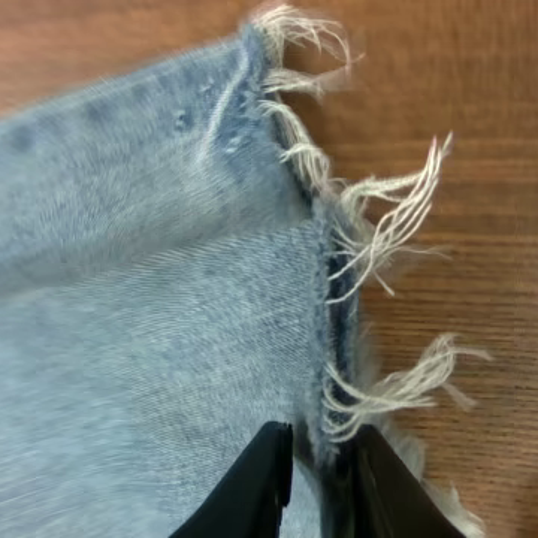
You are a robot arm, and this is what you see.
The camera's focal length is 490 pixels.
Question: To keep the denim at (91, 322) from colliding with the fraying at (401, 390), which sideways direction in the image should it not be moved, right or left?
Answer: right

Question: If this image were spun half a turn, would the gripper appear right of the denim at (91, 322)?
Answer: no

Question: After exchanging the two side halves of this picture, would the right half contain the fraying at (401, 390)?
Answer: no

